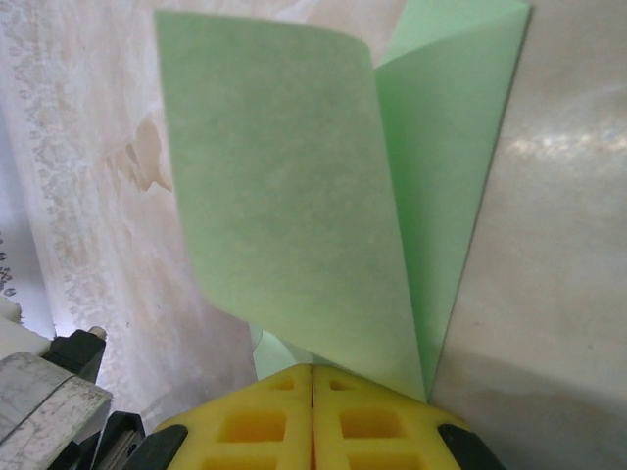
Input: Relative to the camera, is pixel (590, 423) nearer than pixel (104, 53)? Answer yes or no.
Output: yes
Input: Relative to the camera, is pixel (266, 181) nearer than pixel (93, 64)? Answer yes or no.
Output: yes
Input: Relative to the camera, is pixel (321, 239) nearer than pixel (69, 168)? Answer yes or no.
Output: yes
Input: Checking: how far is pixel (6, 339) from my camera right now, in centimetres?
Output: around 8.4 cm
